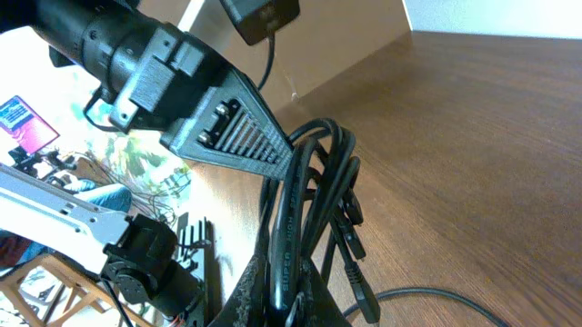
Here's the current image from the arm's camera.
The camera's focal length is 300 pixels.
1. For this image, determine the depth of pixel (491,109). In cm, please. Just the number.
47.4
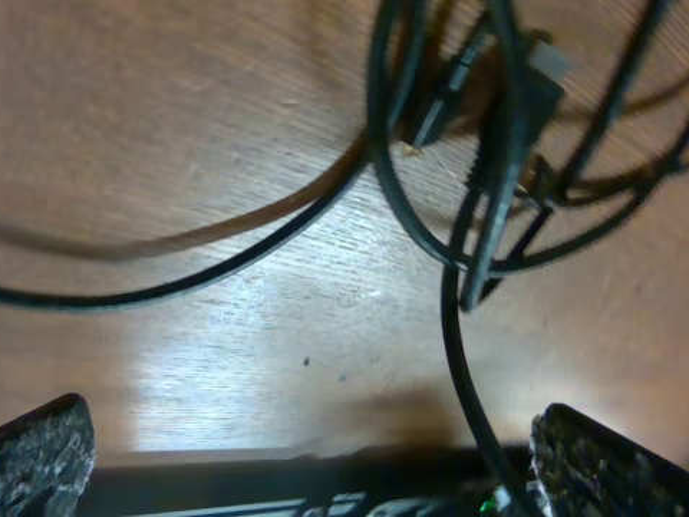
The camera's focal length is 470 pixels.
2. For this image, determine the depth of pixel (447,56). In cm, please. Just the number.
15.0
